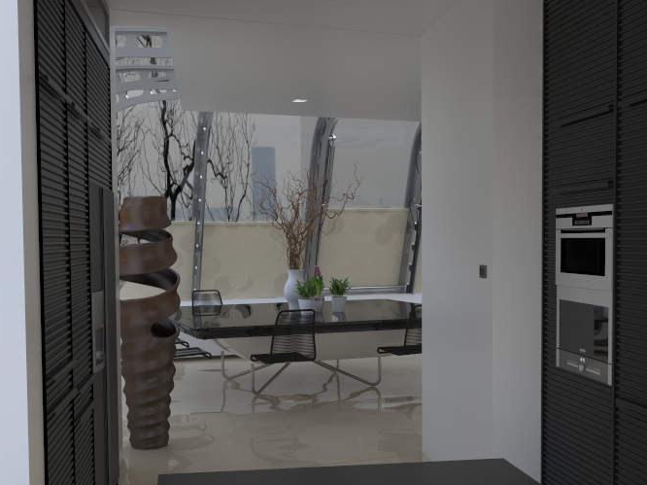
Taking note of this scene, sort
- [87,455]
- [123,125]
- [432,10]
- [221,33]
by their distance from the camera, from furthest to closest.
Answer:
[123,125] > [221,33] > [432,10] > [87,455]

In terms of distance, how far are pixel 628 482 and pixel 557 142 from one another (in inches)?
67.5

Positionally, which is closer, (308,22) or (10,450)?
(10,450)

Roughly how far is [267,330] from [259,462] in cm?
196

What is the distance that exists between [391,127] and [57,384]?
866 cm

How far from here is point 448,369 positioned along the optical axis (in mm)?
5397

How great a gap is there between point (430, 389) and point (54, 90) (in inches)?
135

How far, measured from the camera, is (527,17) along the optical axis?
4591mm

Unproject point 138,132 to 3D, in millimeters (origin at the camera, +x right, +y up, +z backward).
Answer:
(-2219, 1313, -10372)

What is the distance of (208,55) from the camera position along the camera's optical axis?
659 cm

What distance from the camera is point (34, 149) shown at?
2.97m

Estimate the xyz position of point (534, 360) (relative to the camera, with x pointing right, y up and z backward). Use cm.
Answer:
(113, -63, -461)

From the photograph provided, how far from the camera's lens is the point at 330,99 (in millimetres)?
8696

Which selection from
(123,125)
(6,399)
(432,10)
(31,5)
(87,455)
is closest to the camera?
(6,399)

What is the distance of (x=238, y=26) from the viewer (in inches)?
225

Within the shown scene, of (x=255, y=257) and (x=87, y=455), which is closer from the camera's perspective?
(x=87, y=455)

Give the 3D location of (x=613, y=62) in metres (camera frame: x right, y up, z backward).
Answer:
(1.28, 0.79, -3.86)

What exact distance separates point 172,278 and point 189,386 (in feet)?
8.97

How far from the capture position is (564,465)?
4.33 m

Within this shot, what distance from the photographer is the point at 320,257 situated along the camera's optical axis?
38.3 ft

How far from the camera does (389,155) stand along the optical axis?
11.7 meters

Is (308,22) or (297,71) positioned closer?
(308,22)

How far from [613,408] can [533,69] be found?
1830 mm
